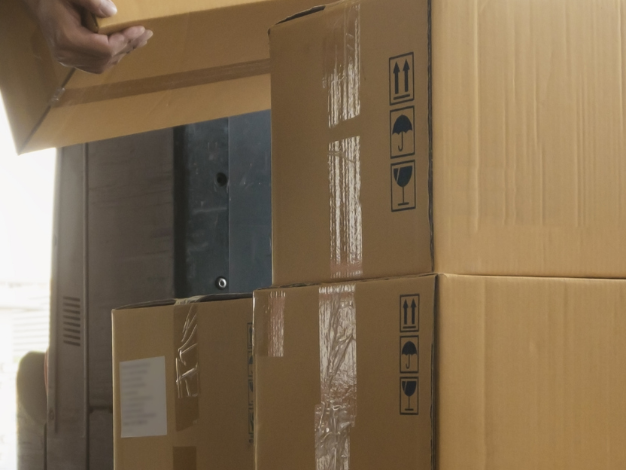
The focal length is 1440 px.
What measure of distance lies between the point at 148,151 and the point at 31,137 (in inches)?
17.7

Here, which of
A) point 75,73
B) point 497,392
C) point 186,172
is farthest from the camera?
point 186,172

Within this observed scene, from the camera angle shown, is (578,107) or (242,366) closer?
(578,107)

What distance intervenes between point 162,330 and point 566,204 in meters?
0.92

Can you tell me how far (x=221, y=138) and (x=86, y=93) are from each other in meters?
0.67

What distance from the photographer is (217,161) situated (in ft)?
9.33

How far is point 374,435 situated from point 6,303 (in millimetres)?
15542

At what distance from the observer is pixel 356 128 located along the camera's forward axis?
1.89 m

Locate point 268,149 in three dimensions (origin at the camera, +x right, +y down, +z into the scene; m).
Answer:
(-0.09, -0.17, 2.93)

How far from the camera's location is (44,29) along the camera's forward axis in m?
1.95

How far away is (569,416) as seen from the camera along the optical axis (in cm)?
175

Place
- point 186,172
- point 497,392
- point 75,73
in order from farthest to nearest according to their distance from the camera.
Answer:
point 186,172 > point 75,73 > point 497,392

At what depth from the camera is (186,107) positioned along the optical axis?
2.46 metres

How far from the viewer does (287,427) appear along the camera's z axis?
6.60ft

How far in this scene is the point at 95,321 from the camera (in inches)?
119

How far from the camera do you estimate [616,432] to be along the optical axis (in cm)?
177

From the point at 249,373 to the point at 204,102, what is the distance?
0.48 metres

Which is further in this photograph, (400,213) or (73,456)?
(73,456)

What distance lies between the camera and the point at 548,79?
179 centimetres

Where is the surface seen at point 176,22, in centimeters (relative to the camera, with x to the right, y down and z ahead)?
(-18, -28, 197)

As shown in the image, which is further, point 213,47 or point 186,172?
point 186,172

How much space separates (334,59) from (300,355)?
1.33 feet

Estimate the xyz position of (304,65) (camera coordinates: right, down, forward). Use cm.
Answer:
(-1, -23, 202)
